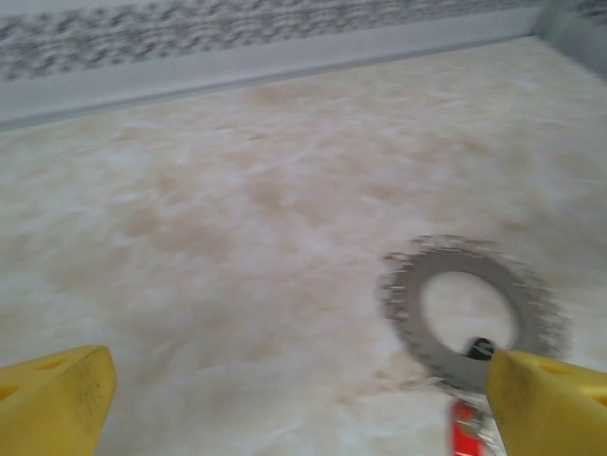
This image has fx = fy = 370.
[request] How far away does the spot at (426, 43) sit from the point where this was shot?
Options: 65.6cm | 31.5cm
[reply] 65.6cm
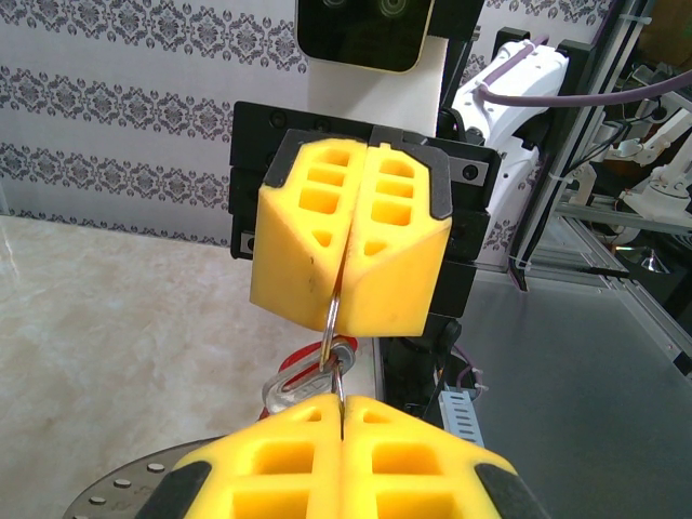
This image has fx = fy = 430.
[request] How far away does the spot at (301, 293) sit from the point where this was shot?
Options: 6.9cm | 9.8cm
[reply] 9.8cm
